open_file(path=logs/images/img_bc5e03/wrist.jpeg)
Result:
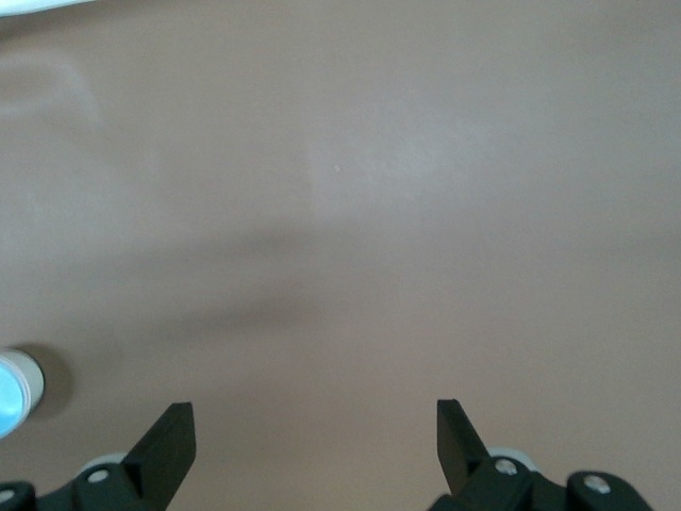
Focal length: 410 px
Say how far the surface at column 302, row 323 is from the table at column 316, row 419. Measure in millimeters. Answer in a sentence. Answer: The distance is about 155 millimetres.
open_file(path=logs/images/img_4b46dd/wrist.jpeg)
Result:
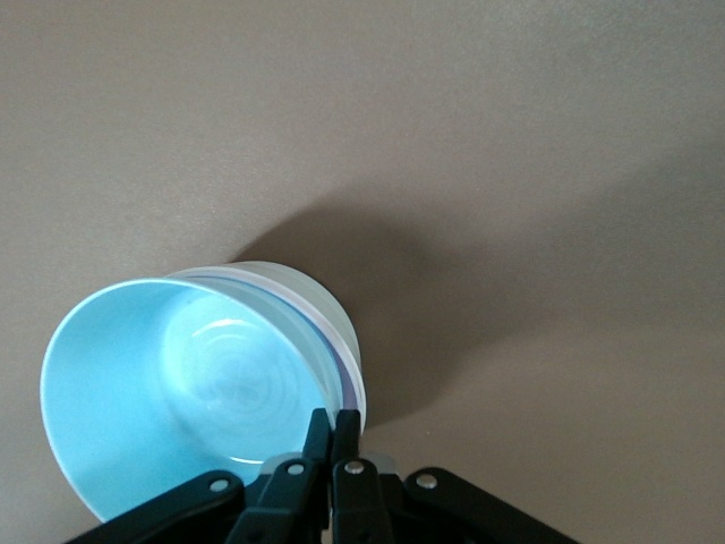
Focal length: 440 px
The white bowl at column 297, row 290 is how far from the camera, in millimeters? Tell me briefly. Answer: Estimated at 180 millimetres.
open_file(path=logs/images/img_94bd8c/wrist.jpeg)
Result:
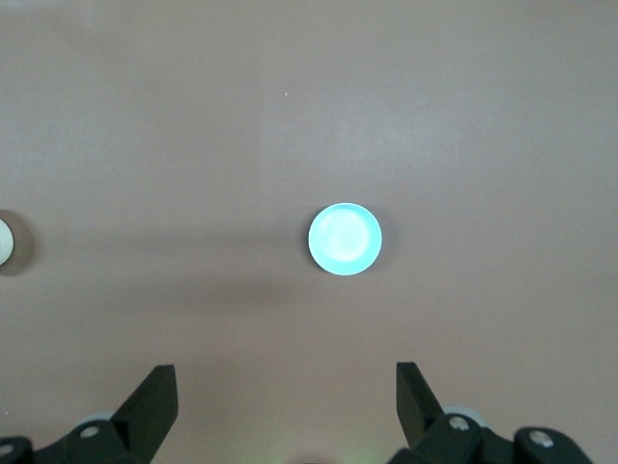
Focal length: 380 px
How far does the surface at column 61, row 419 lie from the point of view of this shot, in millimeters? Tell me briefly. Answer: Around 703 millimetres.
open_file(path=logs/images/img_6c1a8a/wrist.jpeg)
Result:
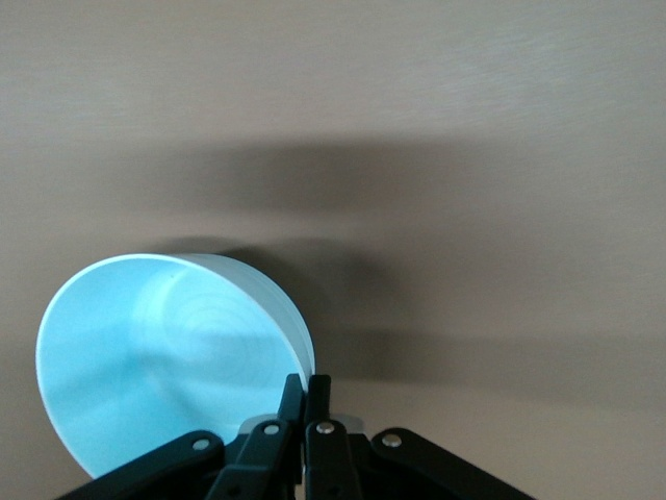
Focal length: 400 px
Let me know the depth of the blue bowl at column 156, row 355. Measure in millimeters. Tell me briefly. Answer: About 195 millimetres from the camera.
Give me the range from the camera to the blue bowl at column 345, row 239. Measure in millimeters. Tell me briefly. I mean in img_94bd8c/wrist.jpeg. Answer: 636 millimetres, roughly.
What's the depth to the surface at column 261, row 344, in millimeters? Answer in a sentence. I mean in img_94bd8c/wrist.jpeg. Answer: I'd estimate 677 millimetres.
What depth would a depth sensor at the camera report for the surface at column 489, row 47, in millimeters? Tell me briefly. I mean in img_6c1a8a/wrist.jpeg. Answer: About 140 millimetres from the camera.
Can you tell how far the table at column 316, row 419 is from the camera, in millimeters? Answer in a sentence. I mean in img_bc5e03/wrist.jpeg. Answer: Its depth is about 629 millimetres.
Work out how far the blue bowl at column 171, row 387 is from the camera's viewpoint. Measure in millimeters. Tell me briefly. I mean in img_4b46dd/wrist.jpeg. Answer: Approximately 202 millimetres.
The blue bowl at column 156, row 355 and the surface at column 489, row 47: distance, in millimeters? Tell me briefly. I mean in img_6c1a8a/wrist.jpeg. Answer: Close to 195 millimetres.
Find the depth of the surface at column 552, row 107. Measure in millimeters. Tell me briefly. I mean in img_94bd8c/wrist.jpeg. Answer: 613 millimetres or so.
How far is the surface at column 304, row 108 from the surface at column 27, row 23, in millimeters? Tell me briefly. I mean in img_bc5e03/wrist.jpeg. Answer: ~383 millimetres
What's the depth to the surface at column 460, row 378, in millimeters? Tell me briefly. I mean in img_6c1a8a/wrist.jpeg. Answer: Roughly 177 millimetres from the viewpoint.
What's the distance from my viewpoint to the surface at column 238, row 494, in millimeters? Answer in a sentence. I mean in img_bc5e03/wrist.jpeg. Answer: It's about 643 millimetres away.
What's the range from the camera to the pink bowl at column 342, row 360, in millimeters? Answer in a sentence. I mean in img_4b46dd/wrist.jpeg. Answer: The camera is 170 millimetres from the pink bowl at column 342, row 360.
